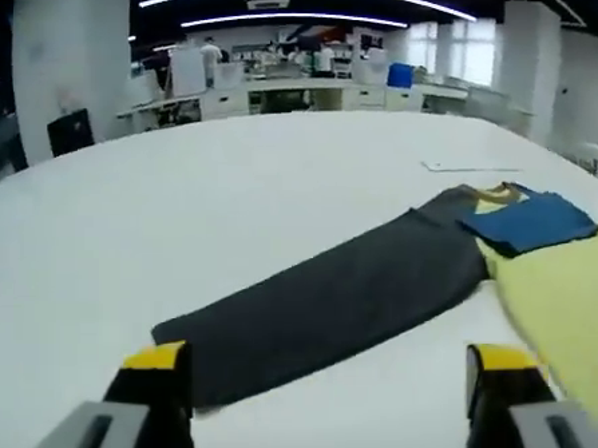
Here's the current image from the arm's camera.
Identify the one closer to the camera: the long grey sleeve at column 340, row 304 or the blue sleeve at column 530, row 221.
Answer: The long grey sleeve.
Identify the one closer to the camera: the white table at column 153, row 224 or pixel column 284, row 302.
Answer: Pixel column 284, row 302.
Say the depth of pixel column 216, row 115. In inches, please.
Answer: Approx. 82.2 in.
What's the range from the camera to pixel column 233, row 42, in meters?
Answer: Approx. 5.561 m.
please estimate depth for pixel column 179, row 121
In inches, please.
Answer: Approx. 99.6 in.
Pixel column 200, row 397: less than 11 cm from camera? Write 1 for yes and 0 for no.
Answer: 0
